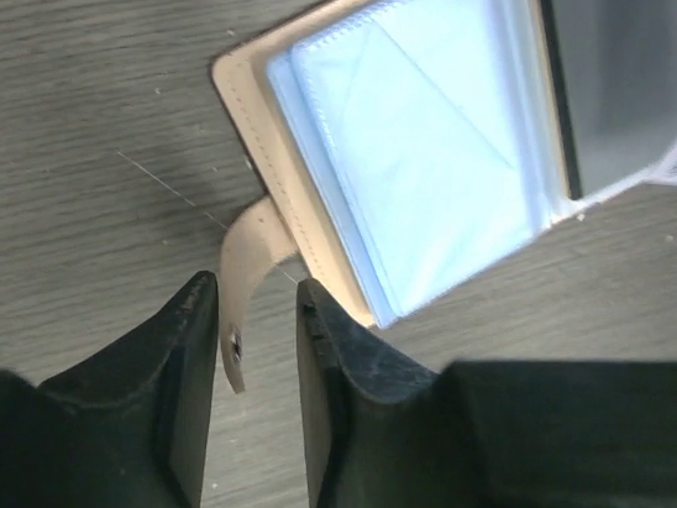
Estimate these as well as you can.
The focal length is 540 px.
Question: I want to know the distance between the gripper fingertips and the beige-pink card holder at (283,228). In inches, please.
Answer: 0.8 in

